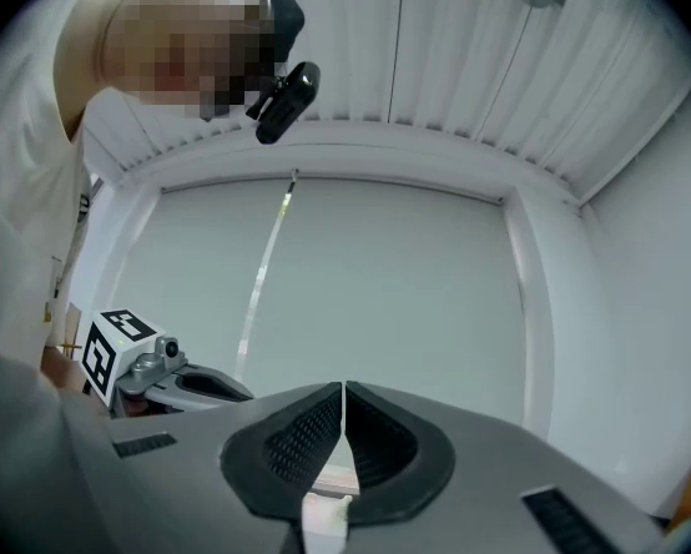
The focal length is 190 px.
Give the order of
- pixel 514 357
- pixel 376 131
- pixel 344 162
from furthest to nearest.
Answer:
pixel 344 162
pixel 376 131
pixel 514 357

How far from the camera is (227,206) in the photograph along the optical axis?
1.36 m

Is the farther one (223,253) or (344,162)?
(344,162)

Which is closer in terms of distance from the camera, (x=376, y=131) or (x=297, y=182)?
(x=376, y=131)

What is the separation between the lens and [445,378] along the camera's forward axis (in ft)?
2.84

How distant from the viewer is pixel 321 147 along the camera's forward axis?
127.4 centimetres

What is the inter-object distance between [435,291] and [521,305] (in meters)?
0.68

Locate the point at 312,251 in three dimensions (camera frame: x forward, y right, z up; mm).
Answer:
(1170, -206, 161)

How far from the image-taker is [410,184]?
4.449 ft

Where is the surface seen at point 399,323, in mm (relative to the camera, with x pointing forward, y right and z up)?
(987, 296, -253)

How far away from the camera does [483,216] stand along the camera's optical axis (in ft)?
4.15

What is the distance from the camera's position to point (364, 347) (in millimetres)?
948

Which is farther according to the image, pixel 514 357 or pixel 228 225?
pixel 228 225

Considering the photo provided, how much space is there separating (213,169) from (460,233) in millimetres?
2148

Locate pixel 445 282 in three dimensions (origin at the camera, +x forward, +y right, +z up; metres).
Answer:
(1.069, 0.609, -0.029)

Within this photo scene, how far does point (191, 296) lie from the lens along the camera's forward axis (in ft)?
3.55

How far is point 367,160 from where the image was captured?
1.31 metres

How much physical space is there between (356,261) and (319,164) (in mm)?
879

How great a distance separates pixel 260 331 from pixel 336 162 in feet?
4.31

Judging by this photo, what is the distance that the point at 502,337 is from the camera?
93.2cm

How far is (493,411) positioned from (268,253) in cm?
168.7

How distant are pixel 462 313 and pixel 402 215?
0.75 metres

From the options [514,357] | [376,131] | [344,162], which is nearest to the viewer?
[514,357]
